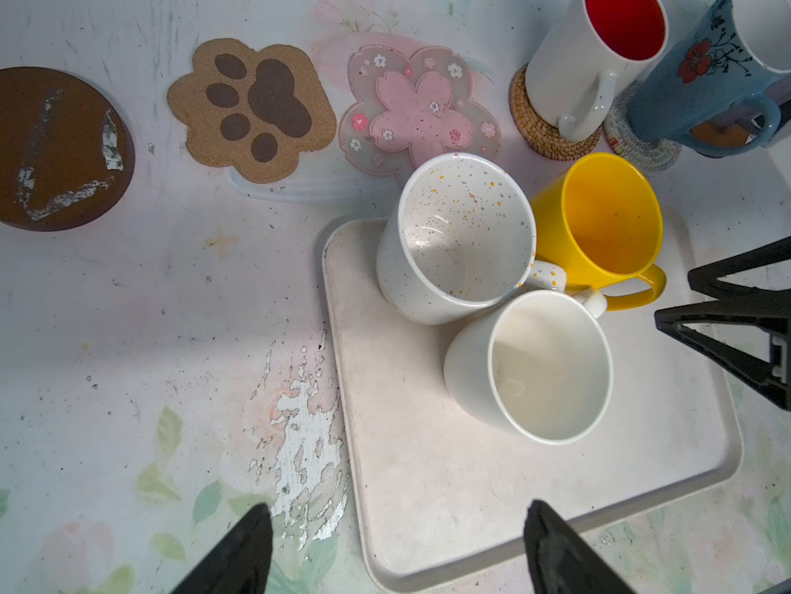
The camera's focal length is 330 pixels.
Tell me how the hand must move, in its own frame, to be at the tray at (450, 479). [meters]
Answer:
0.041 meters to the right, 0.142 meters down and 0.120 meters forward
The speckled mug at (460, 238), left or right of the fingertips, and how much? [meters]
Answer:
0.051 meters to the right
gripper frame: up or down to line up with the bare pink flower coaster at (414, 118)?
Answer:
up
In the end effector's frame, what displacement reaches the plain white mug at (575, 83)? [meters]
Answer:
0.152 meters to the right, 0.125 meters up and 0.276 meters forward
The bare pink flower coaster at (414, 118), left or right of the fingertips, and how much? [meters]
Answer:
0.014 meters to the right
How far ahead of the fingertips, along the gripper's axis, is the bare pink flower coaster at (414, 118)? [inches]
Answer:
11.3 inches
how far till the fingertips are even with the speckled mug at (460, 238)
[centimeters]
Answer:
21.3 centimeters
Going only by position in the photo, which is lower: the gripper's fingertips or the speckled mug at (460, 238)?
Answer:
the gripper's fingertips
